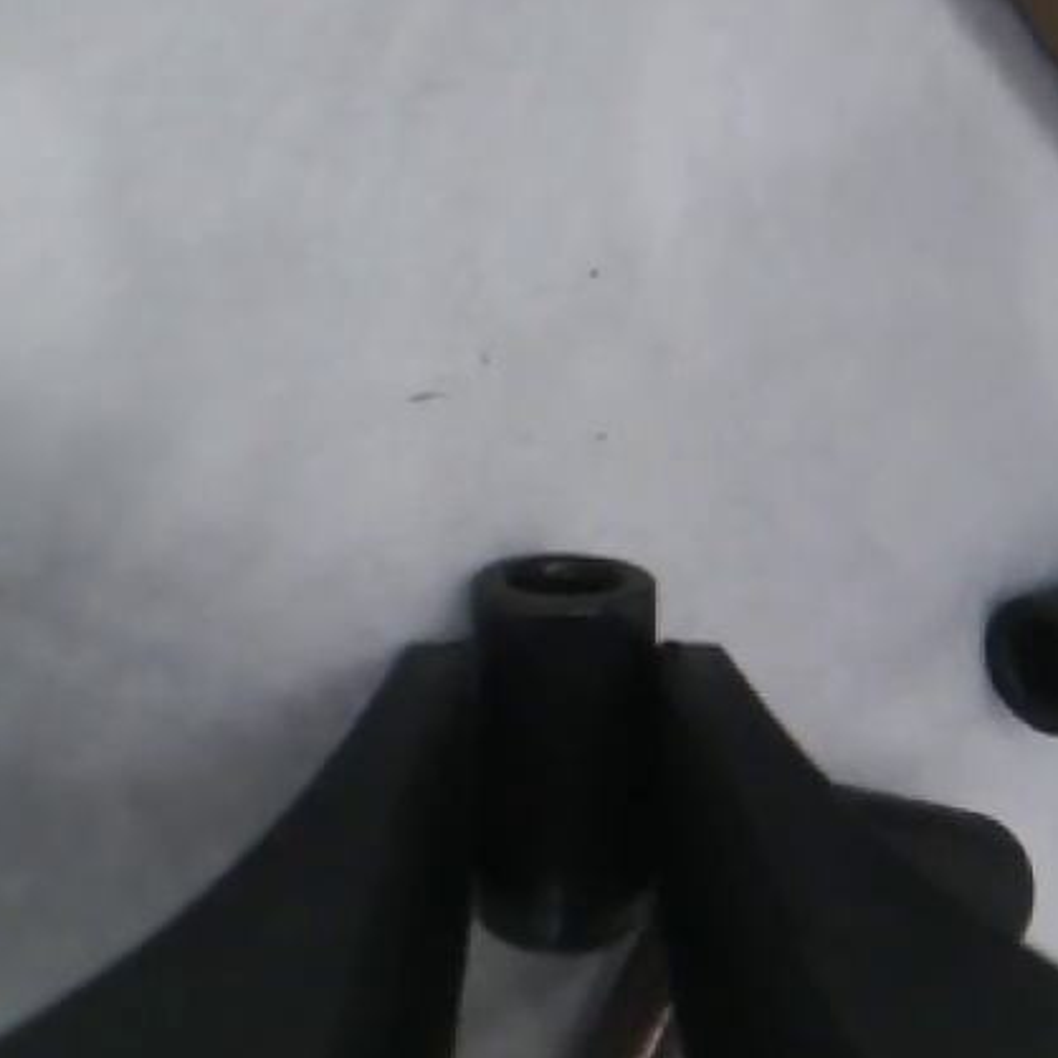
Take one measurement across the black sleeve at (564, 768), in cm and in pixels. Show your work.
Actual span ≈ 3.5 cm
Opposite edges: (564, 555), (564, 952)
Span in the image = 952 - 555 = 397 px
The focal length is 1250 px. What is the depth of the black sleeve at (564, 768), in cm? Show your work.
Distance from the camera = focal length * actual span / span in the image = 1250 * 3.5 / 397 = 11.0 cm
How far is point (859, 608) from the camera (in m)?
0.152
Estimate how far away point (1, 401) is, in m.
0.100
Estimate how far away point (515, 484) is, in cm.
12.5
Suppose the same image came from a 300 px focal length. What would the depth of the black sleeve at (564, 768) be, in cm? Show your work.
Distance from the camera = focal length * actual span / span in the image = 300 * 3.5 / 397 = 2.6 cm
